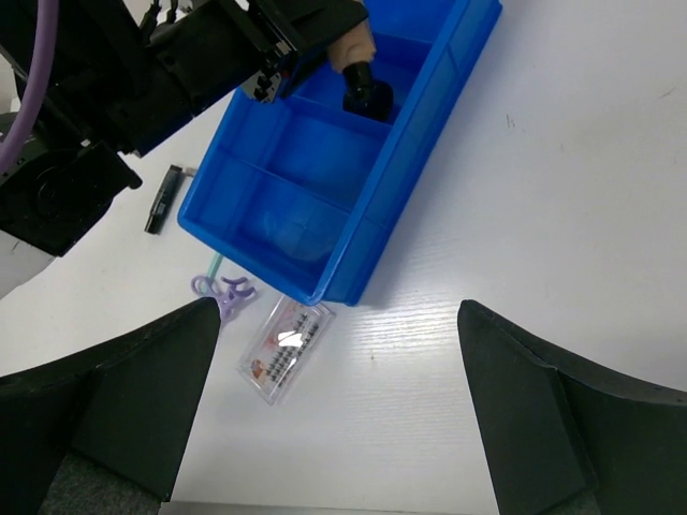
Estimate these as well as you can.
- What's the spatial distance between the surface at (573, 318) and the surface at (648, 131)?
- Approximately 16.5 centimeters.
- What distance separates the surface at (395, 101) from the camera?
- I'd estimate 44.1 centimeters.
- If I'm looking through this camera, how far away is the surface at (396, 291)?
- About 41.0 centimeters from the camera.
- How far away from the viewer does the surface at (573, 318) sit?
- It's 34.1 centimeters away.
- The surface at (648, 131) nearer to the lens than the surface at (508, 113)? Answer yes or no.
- yes
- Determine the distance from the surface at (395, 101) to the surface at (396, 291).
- It's about 19.9 centimeters.
